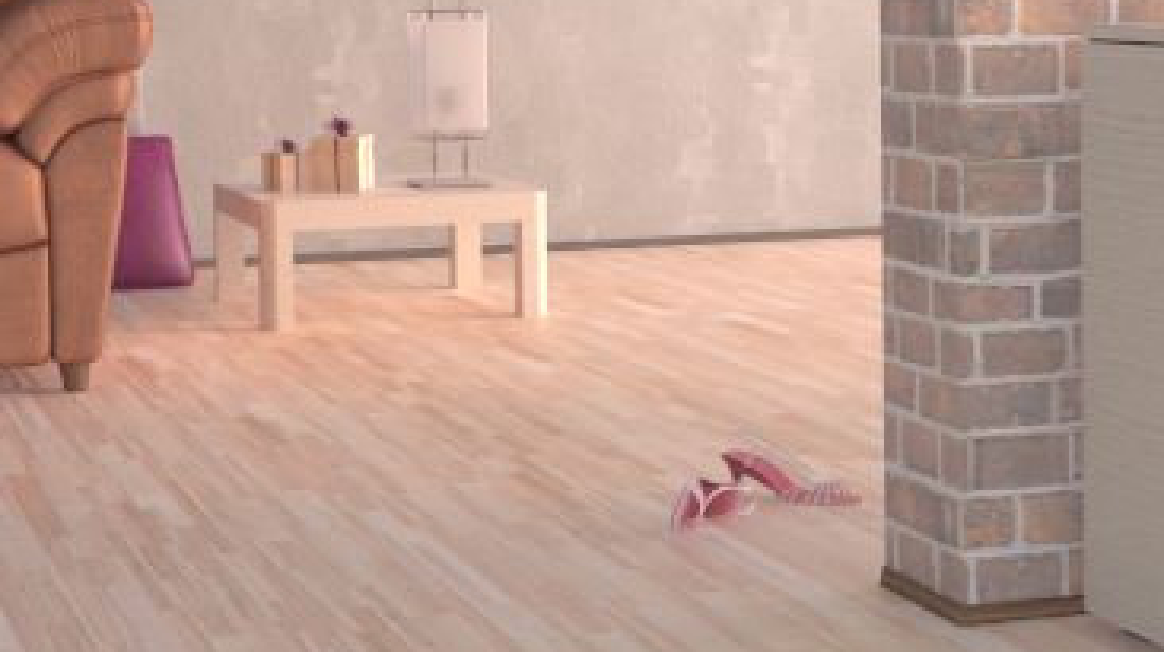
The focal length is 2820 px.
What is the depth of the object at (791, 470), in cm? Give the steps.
Edges: (730, 432), (860, 500)
Physical size ≈ 18.6 cm
Apparent size = √((860 − 730)² + (500 − 432)²) = 147 px
Depth = focal length × physical size ÷ apparent size = 2820 × 18.6 ÷ 147 = 356.8 cm
